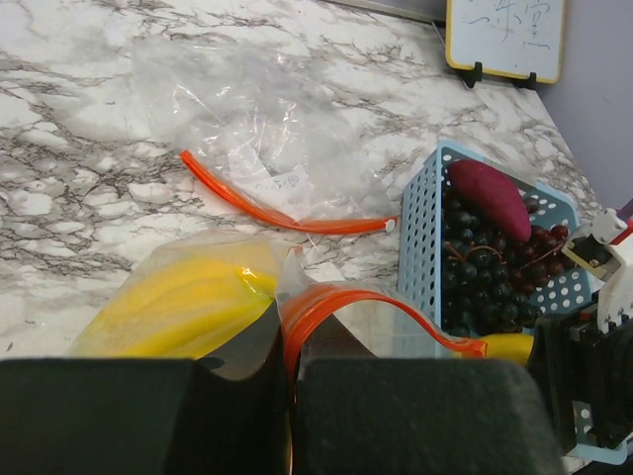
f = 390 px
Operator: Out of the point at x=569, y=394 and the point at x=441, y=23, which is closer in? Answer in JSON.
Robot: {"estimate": "point at x=569, y=394"}
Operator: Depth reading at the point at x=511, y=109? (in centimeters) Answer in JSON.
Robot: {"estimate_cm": 68.9}
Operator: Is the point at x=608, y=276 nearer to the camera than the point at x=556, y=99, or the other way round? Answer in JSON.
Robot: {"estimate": "point at x=608, y=276"}
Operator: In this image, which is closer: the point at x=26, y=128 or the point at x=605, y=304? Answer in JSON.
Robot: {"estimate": "point at x=605, y=304"}
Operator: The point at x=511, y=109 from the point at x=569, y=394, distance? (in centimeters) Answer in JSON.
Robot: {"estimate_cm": 56.5}
